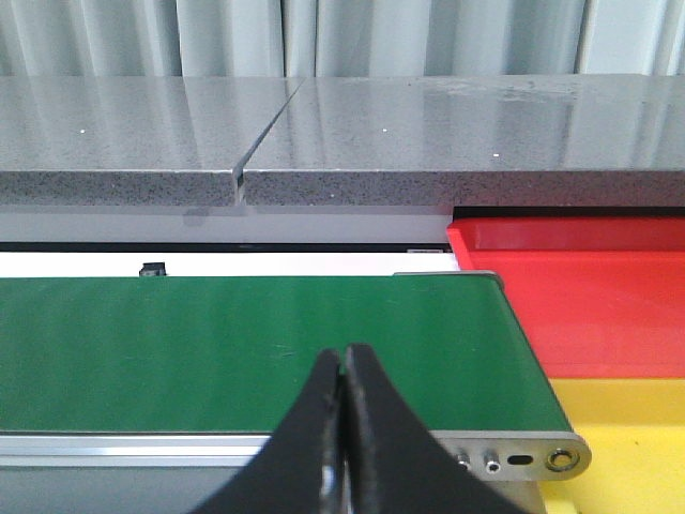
> Depth reading at point (379, 267)? Measure in cm. Tell me briefly.
I'd estimate 54.2 cm.
> Which object, point (472, 60) or point (267, 299), has more distance to the camera? Tell me briefly.
The more distant is point (472, 60).
> How far does point (278, 79) lie from the point of view of this shot? Measure in cm. Tell me briefly.
Roughly 106.0 cm from the viewpoint.
> How much is the distance from point (267, 299) to point (533, 307)? Measure in cm. Tell me briefly.
Close to 24.4 cm.
